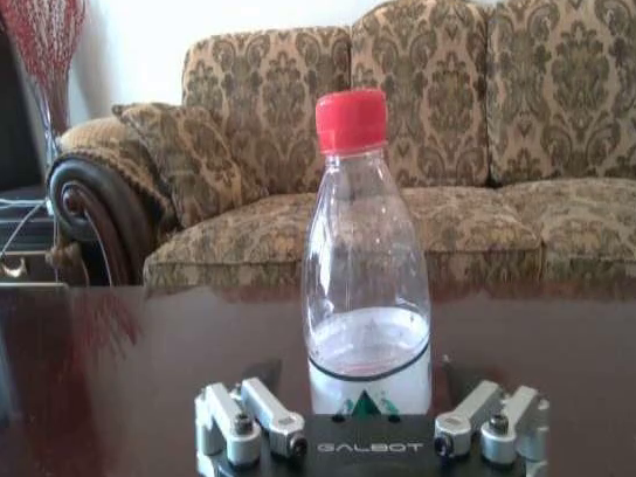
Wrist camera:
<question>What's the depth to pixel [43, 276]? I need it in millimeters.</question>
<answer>Approx. 1434 millimeters</answer>
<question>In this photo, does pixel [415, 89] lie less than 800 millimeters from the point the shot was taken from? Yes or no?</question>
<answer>No</answer>
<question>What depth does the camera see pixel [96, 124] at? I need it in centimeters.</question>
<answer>Approx. 175.4 centimeters</answer>
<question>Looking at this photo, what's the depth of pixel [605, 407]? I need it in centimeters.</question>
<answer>Approx. 33.9 centimeters</answer>
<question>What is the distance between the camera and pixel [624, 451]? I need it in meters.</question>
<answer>Approx. 0.294 meters</answer>
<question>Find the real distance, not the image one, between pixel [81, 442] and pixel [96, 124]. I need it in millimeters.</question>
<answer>Approx. 1655 millimeters</answer>
